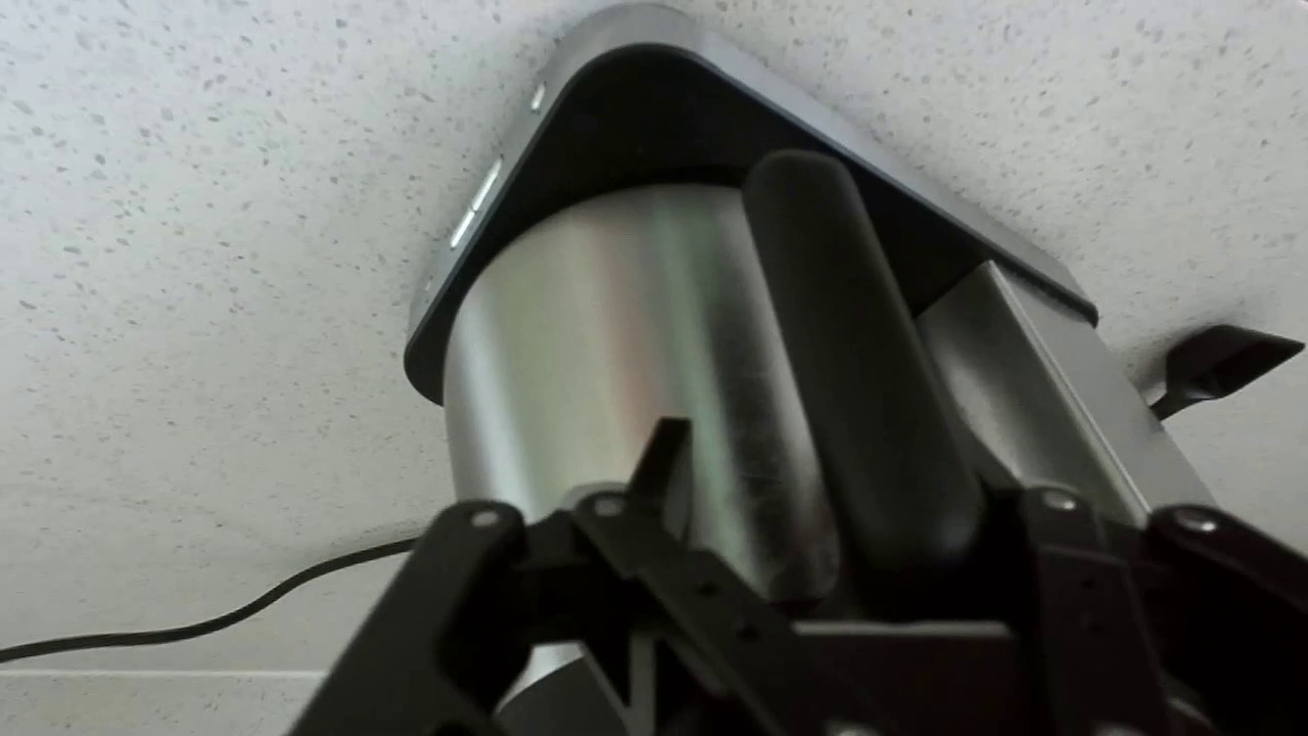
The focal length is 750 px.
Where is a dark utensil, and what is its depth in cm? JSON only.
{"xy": [1216, 362], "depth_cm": 38.8}
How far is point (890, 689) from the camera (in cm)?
8.6
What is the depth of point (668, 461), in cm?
13.9
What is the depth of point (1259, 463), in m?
0.535
